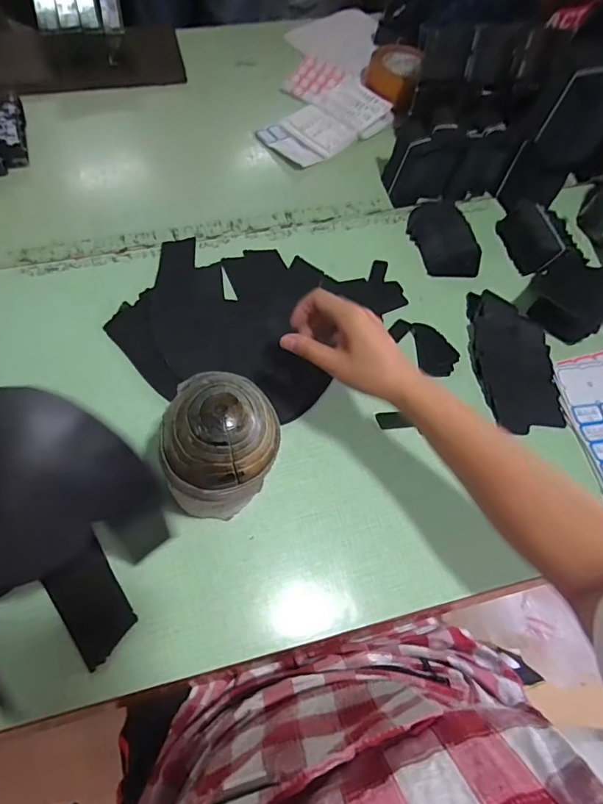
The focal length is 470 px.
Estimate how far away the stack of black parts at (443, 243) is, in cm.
67.9
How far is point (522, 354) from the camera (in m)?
0.58
